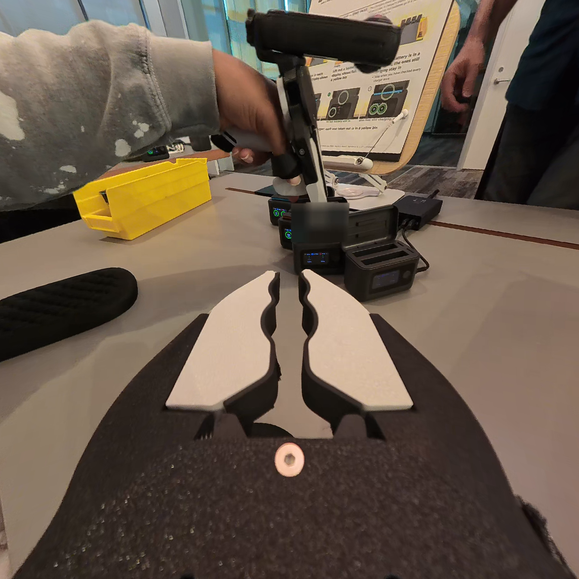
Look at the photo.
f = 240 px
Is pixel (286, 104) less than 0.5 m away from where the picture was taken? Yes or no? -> Yes
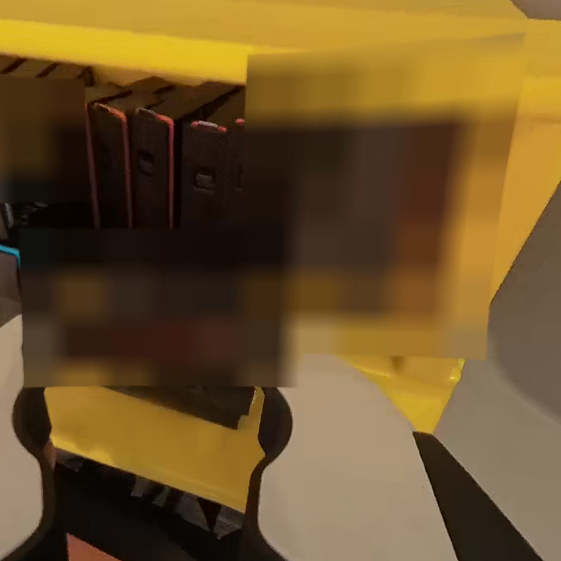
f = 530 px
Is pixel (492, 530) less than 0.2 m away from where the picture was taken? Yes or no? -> Yes
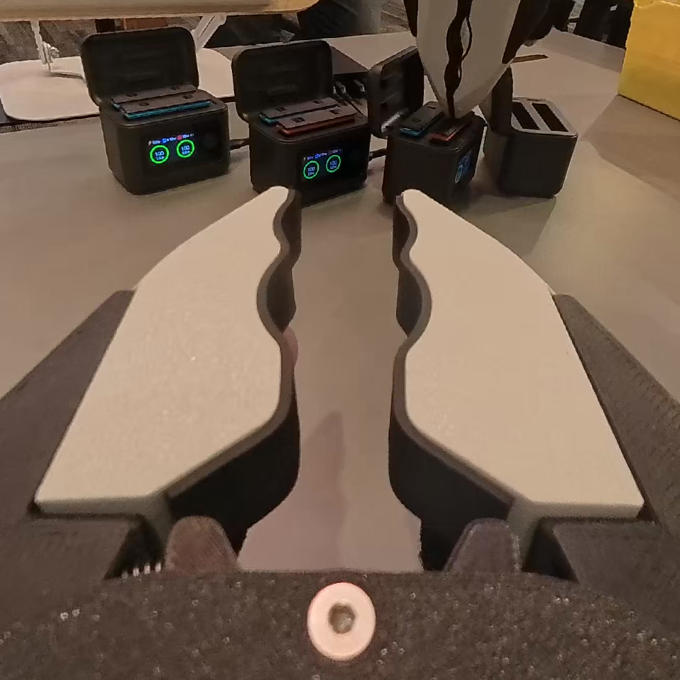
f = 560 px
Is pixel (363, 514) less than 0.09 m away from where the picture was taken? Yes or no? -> No
